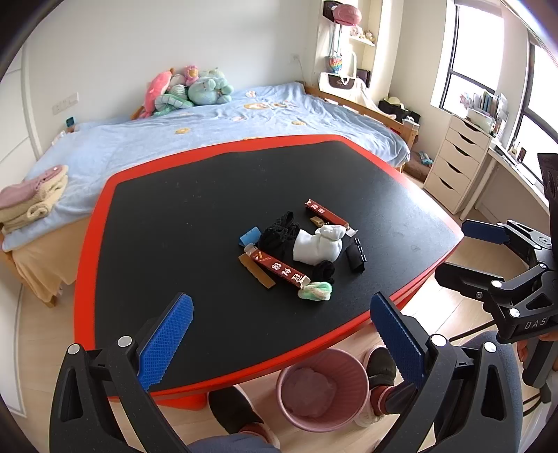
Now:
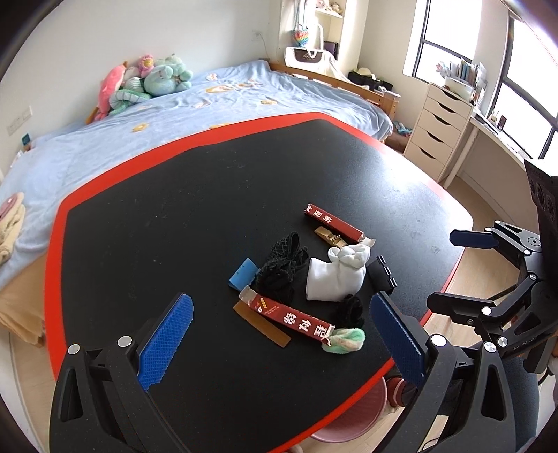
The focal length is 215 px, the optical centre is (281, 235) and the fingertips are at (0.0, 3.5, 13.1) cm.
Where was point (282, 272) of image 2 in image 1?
[276, 233]
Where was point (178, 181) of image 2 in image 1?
[213, 174]
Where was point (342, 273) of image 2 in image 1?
[321, 242]
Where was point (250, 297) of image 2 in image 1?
[252, 250]
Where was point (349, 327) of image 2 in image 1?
[321, 281]
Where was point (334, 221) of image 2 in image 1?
[326, 213]
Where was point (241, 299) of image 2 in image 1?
[245, 252]
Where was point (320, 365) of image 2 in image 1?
[294, 307]
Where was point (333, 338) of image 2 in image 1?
[306, 287]
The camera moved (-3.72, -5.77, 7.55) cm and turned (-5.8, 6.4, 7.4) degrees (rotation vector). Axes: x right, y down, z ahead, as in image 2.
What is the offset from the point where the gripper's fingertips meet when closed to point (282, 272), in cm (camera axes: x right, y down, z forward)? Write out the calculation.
Same point in image 1: (276, 233)
Lens distortion: small
Without the rotation = (276, 233) rotated by (5.8, -6.4, -7.4) degrees = (250, 213)
Parallax in y = 213 - 272 = -59 px
Pixels from centre = 213 - 235 = -22 px
Depth = (focal length * move down - pixels from centre * move ahead) / parallax = (215 * (-5.77) - (-22) * 7.55) / (-59) = (-1240.55 - (-166.1)) / (-59) = -1074.45 / (-59) = 18.2 cm
Right of the camera = (x - centre x) * depth / focal length = (282 - 281) * 18.2 / 215 = 0.1 cm
Down from the camera = (y - centre y) * depth / focal length = (272 - 235) * 18.2 / 215 = 3.1 cm
From the fingertips = (right, down, depth) - fingertips = (0.1, 3.1, 18.2) - (0.0, 3.5, 13.1) = (0.1, -0.4, 5.1) cm
Between the fingers? no
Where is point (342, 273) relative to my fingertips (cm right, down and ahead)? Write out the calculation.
Same point in image 1: (321, 242)
Lens distortion: small
Without the rotation = (321, 242) rotated by (5.8, -6.4, -7.4) degrees = (296, 217)
Parallax in y = 217 - 273 = -56 px
Pixels from centre = 217 - 235 = -18 px
Depth = (focal length * move down - pixels from centre * move ahead) / parallax = (215 * (-5.77) - (-18) * 7.55) / (-56) = (-1240.55 - (-135.9)) / (-56) = -1104.65 / (-56) = 19.7 cm
Right of the camera ≈ 5.9 cm
Down from the camera ≈ 3.6 cm
From the fingertips = (right, down, depth) - fingertips = (5.9, 3.6, 19.7) - (0.0, 3.5, 13.1) = (5.9, 0.1, 6.6) cm
Between the fingers? no
